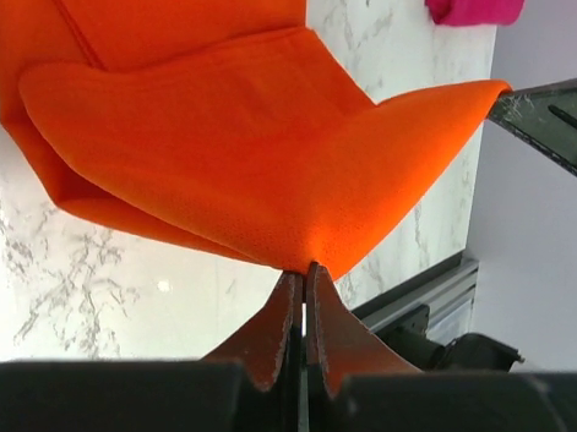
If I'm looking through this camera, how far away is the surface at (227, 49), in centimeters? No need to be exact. Approx. 30 cm
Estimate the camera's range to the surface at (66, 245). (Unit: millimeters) Approx. 270 mm
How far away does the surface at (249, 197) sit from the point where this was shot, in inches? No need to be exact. Approx. 6 in
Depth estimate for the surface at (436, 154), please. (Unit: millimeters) Approx. 215 mm
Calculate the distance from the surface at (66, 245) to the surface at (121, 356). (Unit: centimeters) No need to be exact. Approx. 9 cm
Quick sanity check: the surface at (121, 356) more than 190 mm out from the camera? Yes
